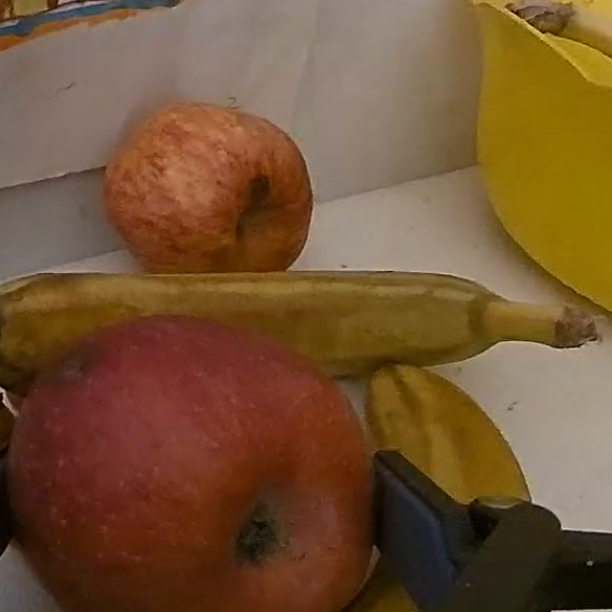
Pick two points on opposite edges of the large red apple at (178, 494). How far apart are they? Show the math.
True span ≈ 5.7 cm
Edge pixels: (9, 494), (371, 494)
Apparent span = 371 - 9 = 362 px
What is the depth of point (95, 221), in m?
0.272
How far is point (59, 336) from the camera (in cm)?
15.4
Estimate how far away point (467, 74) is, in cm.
34.5
